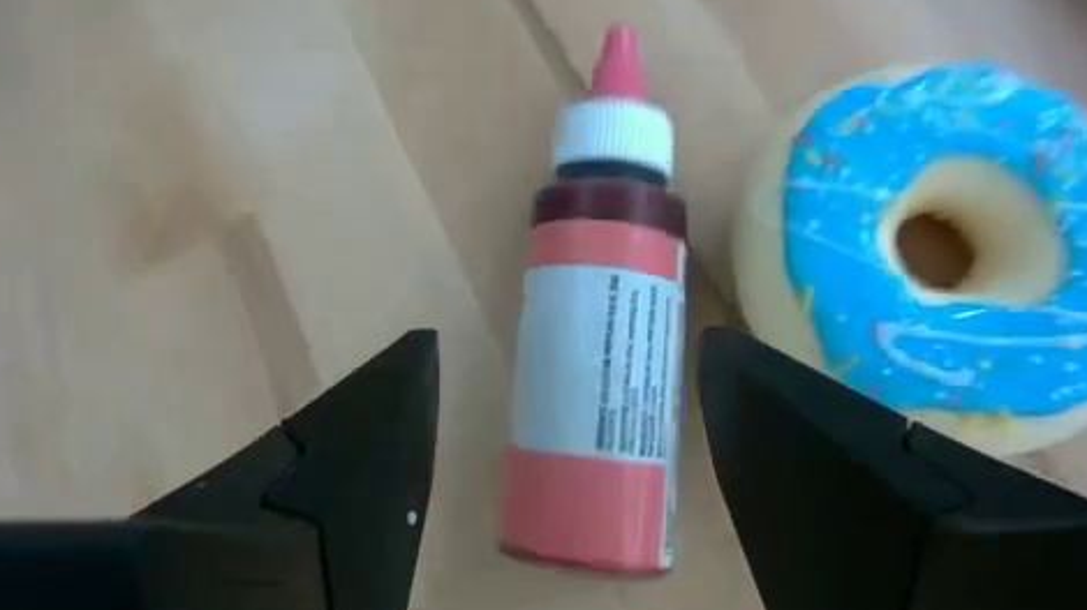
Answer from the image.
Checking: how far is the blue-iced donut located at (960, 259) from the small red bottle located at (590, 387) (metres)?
0.083 m
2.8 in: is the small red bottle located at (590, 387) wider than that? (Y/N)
N
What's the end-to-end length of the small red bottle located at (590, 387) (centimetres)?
11.8 cm
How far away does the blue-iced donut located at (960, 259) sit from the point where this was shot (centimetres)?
15.6 cm
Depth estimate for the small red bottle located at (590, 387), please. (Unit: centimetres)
14.3 cm
